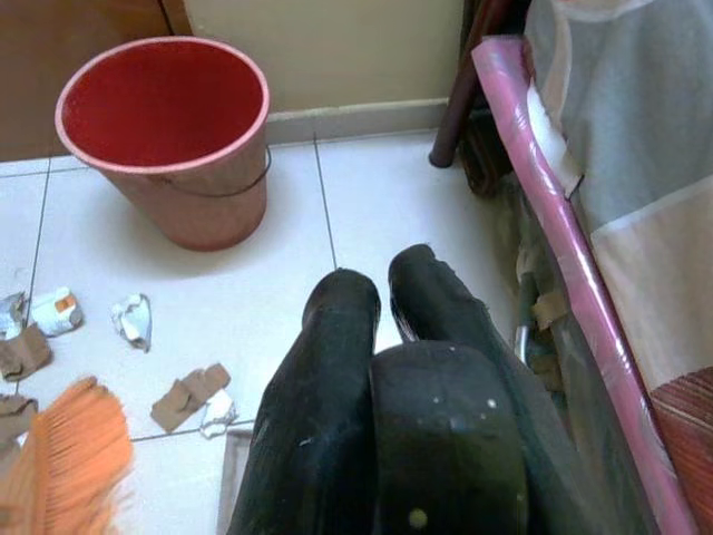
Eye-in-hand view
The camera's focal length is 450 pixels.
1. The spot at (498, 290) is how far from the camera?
33.8 in, roughly.
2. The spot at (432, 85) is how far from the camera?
36.6 in, roughly.
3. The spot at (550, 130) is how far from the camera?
22.5 in, roughly.
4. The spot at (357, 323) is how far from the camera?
3.0 in, roughly.
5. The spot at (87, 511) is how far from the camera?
25.9 in, roughly.
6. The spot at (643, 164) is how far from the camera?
17.2 in, roughly.
